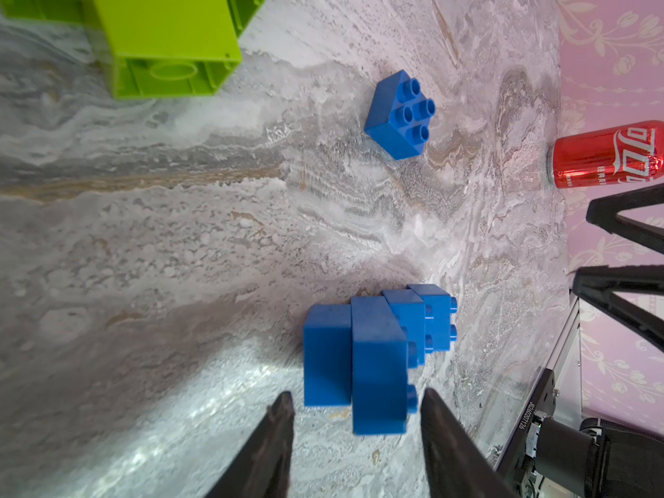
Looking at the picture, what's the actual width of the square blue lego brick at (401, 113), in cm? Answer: Something like 3.7 centimeters.
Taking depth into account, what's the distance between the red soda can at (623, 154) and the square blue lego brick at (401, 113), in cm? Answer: Approximately 33.8 centimeters.
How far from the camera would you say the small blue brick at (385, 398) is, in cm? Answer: Maybe 9.8 centimeters.
